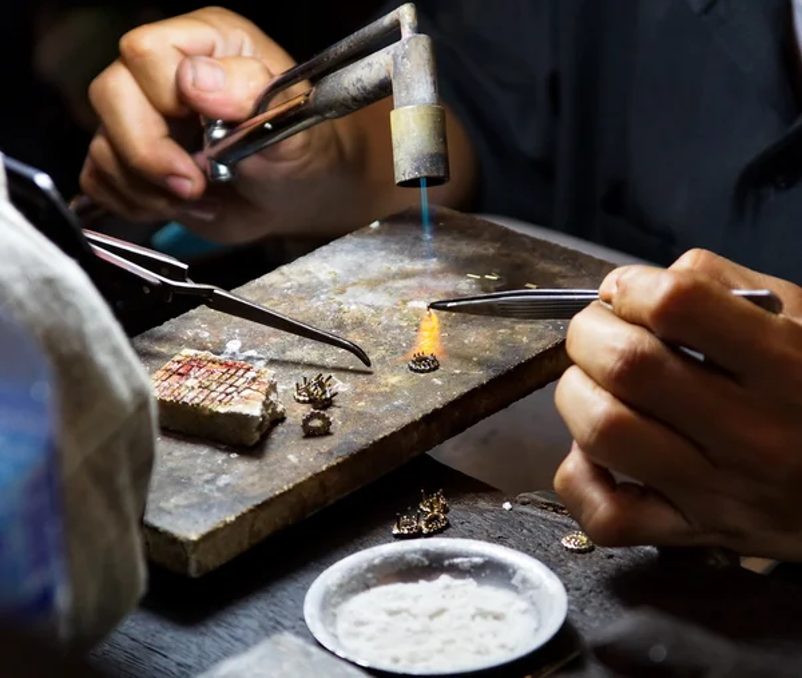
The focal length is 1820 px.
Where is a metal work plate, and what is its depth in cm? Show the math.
Pixel: (366, 399)
Edges: (146, 519), (547, 242)
Size in pixels = √((547 - 146)² + (519 - 242)²) = 487 px
Physical size ≈ 22.4 cm
Distance from the camera = focal length · physical size / size in pixels = 1820 · 22.4 / 487 = 83.7 cm
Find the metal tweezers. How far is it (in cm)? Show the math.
Pixel: (555, 302)
Edges: (429, 305), (779, 300)
Size in pixels = √((779 - 429)² + (305 - 300)²) = 350 px
Physical size ≈ 15.7 cm
Distance from the camera = focal length · physical size / size in pixels = 1820 · 15.7 / 350 = 81.6 cm
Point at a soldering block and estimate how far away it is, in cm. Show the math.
Pixel: (217, 399)
Edges: (153, 383), (285, 415)
Size in pixels = √((285 - 153)² + (415 - 383)²) = 136 px
Physical size ≈ 5.8 cm
Distance from the camera = focal length · physical size / size in pixels = 1820 · 5.8 / 136 = 77.6 cm
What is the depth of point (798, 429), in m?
0.706
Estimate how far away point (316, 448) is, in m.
0.762
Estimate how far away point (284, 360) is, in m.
0.841
